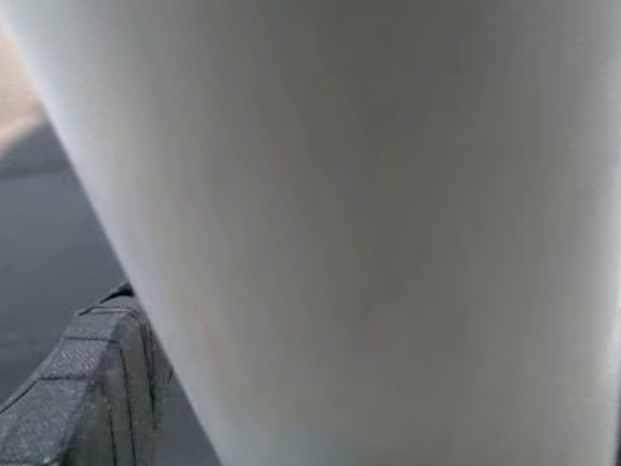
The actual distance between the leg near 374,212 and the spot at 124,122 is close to 2.2 cm.
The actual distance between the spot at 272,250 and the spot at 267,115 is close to 1.1 cm.
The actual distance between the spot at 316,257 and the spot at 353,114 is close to 1.2 cm.
